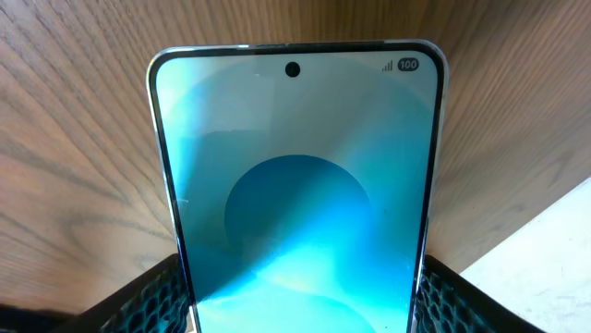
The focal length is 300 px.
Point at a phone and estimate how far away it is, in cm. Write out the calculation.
Location: (298, 124)
Opposite edges: (167, 191), (431, 185)
Span in pixels = √((431 − 167)² + (191 − 185)²) = 264 px
Real span ≈ 7.1 cm
Depth = focal length × real span / span in pixels = 300 × 7.1 / 264 = 8.1 cm
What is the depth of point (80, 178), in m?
0.184
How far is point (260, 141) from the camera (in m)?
0.076
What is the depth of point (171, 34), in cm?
12.7
